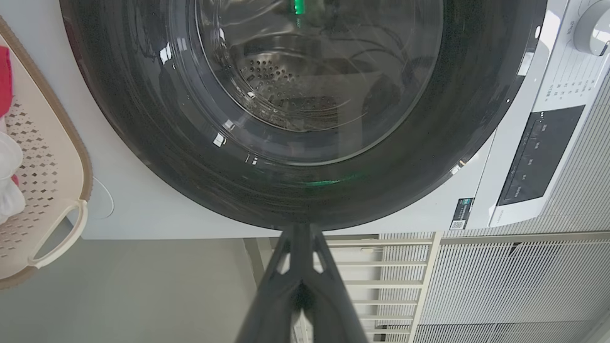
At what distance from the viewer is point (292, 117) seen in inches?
17.91

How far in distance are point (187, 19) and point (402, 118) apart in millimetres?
292

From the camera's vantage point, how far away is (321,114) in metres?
0.448

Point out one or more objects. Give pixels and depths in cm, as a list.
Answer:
- basket [61, 151]: 40.8 cm
- washing machine door [150, 140]: 39.2 cm

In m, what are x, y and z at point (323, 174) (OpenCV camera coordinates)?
(0.028, 0.005, 0.459)

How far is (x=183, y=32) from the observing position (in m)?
0.379

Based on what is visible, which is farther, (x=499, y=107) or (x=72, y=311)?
(x=72, y=311)

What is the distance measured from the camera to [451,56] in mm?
353

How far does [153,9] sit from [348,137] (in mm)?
285

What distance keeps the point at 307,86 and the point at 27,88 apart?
1.133 feet

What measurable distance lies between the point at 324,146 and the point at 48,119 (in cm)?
36.9

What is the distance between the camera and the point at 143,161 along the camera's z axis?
0.399 metres

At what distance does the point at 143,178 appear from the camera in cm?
44.5

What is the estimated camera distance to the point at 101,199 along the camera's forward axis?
1.523 ft

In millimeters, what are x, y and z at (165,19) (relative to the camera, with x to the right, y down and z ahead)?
(-162, -177, 366)

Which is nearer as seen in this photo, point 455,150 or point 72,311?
point 455,150

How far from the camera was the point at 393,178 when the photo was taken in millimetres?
424
